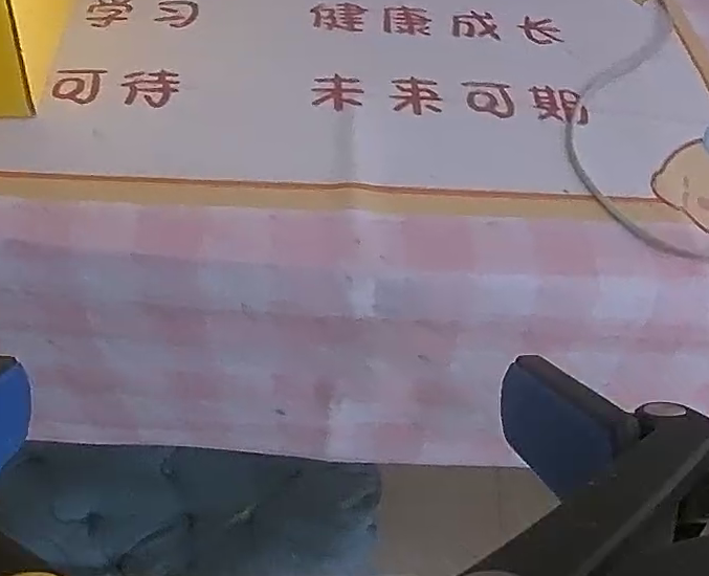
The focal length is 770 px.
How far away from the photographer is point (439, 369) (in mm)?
342

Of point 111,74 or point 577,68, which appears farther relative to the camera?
point 577,68

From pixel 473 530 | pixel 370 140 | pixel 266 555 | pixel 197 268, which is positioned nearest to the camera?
pixel 197 268

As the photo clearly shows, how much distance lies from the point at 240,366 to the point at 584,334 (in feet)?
0.490

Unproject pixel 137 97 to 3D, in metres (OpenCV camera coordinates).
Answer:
(-0.099, -0.086, 0.341)

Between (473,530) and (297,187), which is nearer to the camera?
(297,187)

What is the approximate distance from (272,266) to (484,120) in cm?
12.7

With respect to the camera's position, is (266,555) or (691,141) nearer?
(691,141)

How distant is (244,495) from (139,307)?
2.185 feet

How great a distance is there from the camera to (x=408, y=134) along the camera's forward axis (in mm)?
342

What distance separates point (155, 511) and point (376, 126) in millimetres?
703

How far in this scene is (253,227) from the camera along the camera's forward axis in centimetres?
30.2

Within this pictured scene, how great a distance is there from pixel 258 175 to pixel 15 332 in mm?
133

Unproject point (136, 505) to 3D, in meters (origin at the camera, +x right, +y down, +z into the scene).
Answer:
(-0.257, 0.271, 0.903)

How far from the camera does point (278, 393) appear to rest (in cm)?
36.4

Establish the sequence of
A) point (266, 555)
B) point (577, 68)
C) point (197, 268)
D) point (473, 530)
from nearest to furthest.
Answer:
point (197, 268), point (577, 68), point (266, 555), point (473, 530)

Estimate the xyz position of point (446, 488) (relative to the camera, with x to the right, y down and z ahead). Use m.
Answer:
(0.124, 0.266, 1.006)

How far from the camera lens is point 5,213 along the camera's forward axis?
29.3cm

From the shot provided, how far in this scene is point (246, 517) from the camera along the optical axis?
910 mm

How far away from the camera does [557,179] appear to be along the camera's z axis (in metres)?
0.333

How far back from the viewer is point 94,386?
0.368m

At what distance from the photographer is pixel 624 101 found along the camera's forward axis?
1.220 feet

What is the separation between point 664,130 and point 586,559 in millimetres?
338
